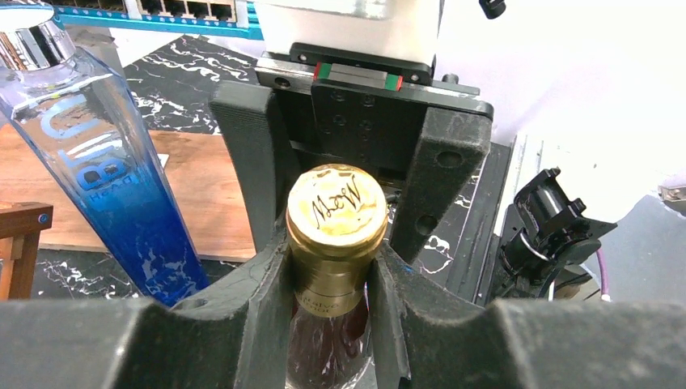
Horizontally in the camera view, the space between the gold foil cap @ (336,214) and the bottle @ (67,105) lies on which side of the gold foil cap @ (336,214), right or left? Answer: left
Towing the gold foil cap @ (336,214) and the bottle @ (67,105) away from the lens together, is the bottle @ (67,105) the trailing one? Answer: no
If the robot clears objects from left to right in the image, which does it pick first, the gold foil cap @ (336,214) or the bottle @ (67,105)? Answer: the bottle
